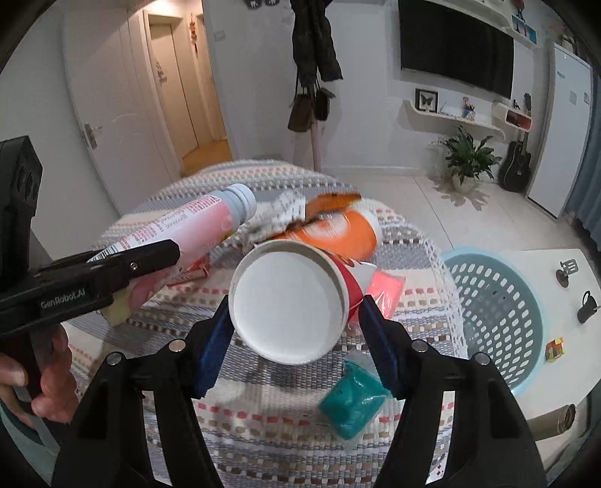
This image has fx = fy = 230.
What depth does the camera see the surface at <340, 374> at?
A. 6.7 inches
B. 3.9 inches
A
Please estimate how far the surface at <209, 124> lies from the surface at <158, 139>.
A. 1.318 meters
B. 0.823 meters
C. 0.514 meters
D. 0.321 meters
A
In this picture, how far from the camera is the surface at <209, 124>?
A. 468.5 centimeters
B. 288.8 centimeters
B
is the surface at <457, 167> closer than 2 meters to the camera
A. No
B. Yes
B
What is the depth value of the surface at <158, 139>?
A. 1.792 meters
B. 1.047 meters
A
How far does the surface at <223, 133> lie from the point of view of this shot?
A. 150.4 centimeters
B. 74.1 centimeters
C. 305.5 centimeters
C
